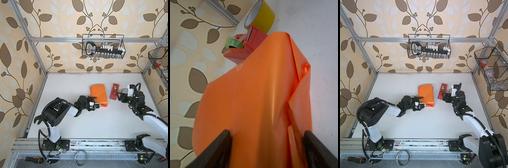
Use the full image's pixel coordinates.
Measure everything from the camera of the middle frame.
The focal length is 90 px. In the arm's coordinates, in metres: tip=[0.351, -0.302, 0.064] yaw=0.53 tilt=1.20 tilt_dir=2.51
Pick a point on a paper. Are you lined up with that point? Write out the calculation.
Paper: pixel (257, 86)
Going straight down, the gripper lands at: (267, 138)
Error right in the picture ≈ 0.016 m, after correcting for the viewing angle (in raw pixels, the point is left of the landing spot)
Error up in the picture ≈ 0.038 m
Picture right, in the arm's axes = (cos(yaw), sin(yaw)) = (cos(0.53), sin(0.53)) = (0.863, 0.506)
Picture up, in the arm's axes = (-sin(yaw), cos(yaw)) = (-0.506, 0.863)
Move = error right × picture right + error up × picture up = 0.016 × (0.863, 0.506) + 0.038 × (-0.506, 0.863) = (-0.005, 0.041) m
New position = tip + move = (0.351, -0.302) + (-0.005, 0.041) = (0.346, -0.261) m
Length of the move = √((-0.005)² + 0.041²) = 0.041 m
Lined up (within 0.02 m)? 0.041 ≥ 0.02, so no
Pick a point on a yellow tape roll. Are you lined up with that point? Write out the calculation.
Yellow tape roll: pixel (261, 14)
Going straight down, the gripper lands at: (267, 138)
Error right in the picture ≈ -0.019 m
Error up in the picture ≈ 0.272 m
Picture right, in the arm's axes = (cos(yaw), sin(yaw)) = (cos(0.53), sin(0.53)) = (0.863, 0.506)
Picture up, in the arm's axes = (-sin(yaw), cos(yaw)) = (-0.506, 0.863)
Move = error right × picture right + error up × picture up = -0.019 × (0.863, 0.506) + 0.272 × (-0.506, 0.863) = (-0.154, 0.225) m
New position = tip + move = (0.351, -0.302) + (-0.154, 0.225) = (0.197, -0.077) m
Length of the move = √((-0.154)² + 0.225²) = 0.273 m
Lined up (within 0.02 m)? 0.273 ≥ 0.02, so no
